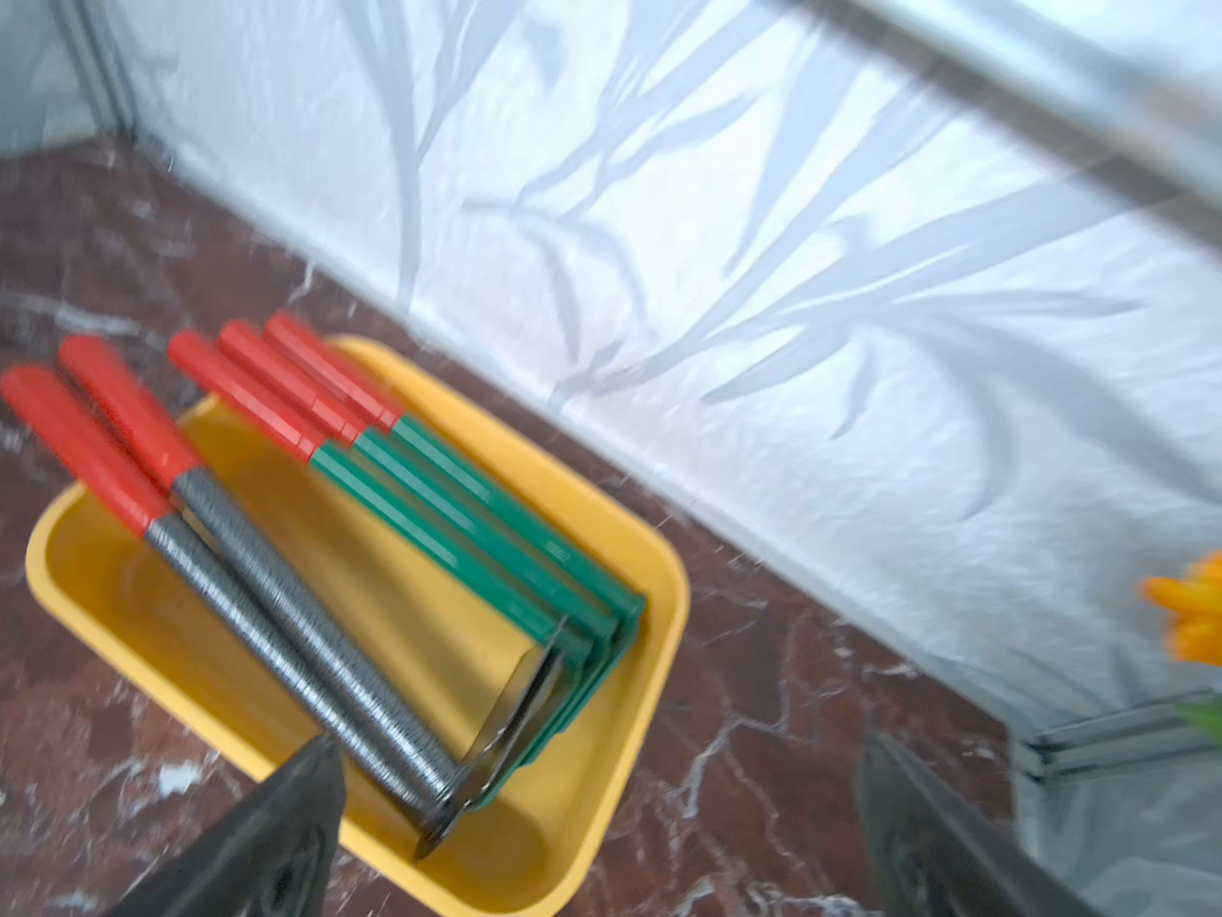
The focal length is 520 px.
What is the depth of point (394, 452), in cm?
37.3
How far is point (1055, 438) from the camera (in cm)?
37.3
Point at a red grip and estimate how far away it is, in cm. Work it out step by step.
Position in the image: (91, 453)
Edges: (14, 368), (151, 522)
Size in pixels = sqrt((151 - 14)^2 + (522 - 368)^2) = 206 px
Physical size ≈ 11.4 cm
Depth = focal length * physical size / size in pixels = 520 * 11.4 / 206 = 28.8 cm
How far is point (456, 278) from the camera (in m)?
0.535
